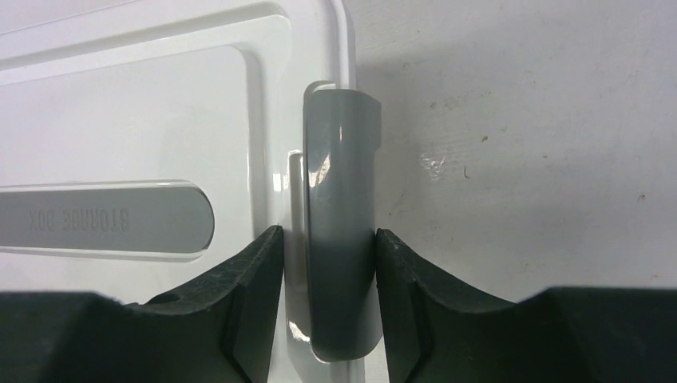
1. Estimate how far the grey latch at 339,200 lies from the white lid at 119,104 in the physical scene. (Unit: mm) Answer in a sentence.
The Euclidean distance from the white lid at 119,104 to the grey latch at 339,200 measures 128 mm.
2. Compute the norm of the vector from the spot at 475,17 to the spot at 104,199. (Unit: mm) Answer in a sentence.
A straight line from the spot at 475,17 to the spot at 104,199 would be 272 mm long.
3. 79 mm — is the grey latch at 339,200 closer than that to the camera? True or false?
false
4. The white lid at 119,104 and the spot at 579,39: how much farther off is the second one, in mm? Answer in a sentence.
The extra depth of the spot at 579,39 over the white lid at 119,104 is 62 mm.
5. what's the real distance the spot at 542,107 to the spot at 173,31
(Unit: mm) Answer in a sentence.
distance from the spot at 542,107 to the spot at 173,31 is roughly 239 mm
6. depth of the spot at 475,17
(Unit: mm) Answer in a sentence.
The spot at 475,17 lies at roughly 255 mm from the camera.
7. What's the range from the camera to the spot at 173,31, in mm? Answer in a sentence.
Relative to the camera, the spot at 173,31 sits at a depth of 163 mm.
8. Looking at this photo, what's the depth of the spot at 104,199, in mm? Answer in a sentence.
From the lens, the spot at 104,199 is about 180 mm away.
